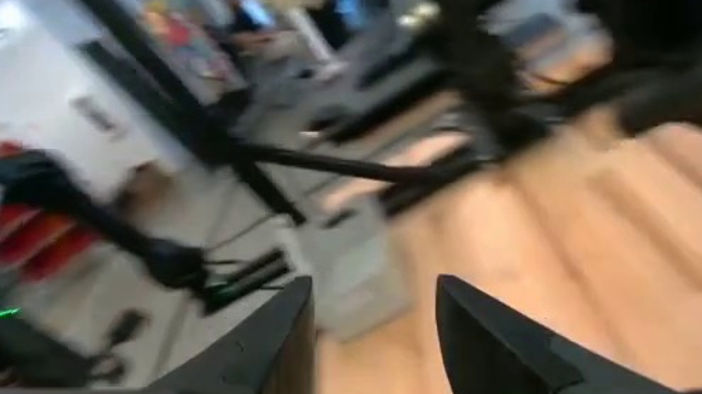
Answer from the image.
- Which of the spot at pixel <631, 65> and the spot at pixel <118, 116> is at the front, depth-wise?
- The spot at pixel <631, 65>.
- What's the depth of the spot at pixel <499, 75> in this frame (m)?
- The camera is 0.633 metres from the spot at pixel <499, 75>.
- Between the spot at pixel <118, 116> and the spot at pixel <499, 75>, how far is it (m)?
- I get 4.408 metres.
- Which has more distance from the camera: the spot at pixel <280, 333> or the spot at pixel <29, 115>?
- the spot at pixel <29, 115>
